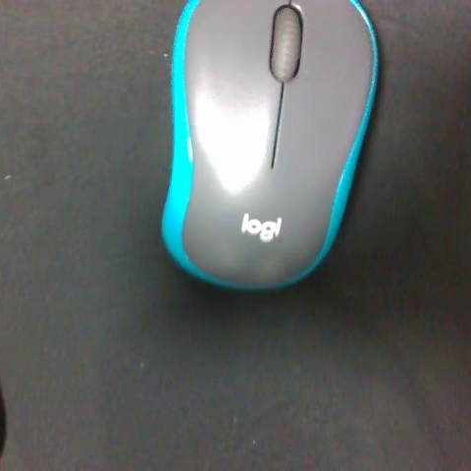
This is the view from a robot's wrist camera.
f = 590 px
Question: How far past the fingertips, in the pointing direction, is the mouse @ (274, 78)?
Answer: 6.8 cm in the pointing direction.

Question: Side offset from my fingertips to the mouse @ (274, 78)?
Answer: Maybe 1.1 cm to the right.

